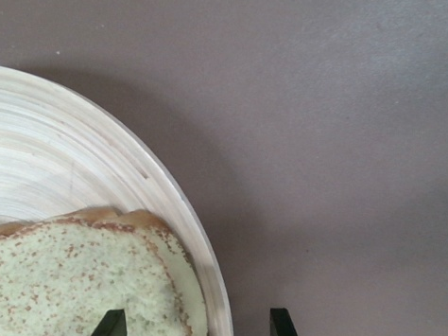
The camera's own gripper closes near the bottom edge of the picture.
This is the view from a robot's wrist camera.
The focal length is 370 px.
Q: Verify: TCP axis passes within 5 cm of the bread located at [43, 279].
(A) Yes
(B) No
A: B
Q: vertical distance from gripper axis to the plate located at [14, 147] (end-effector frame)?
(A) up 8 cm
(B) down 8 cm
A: A
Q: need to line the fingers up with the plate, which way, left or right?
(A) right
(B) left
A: B
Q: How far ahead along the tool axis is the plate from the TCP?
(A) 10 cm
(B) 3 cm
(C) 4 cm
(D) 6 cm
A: C
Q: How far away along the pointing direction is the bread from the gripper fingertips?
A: 3 cm.
